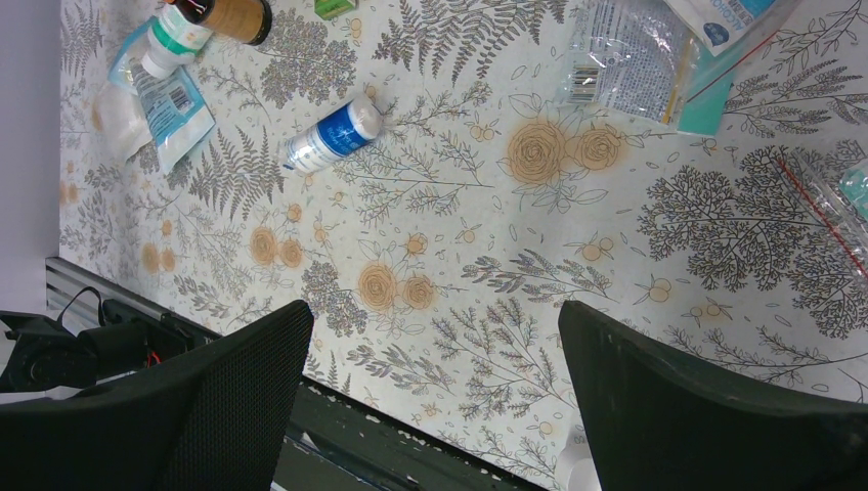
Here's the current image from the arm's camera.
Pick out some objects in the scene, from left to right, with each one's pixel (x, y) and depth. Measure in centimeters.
1. white cylindrical object: [160, 70], 48.3 cm
2. white and green bottle: [175, 42], 45.2 cm
3. blue and white packet: [177, 117], 47.4 cm
4. white cylindrical object: [354, 125], 34.2 cm
5. clear plastic bag: [633, 57], 25.4 cm
6. clear plastic bag: [712, 71], 24.0 cm
7. clear plastic bag: [808, 177], 23.3 cm

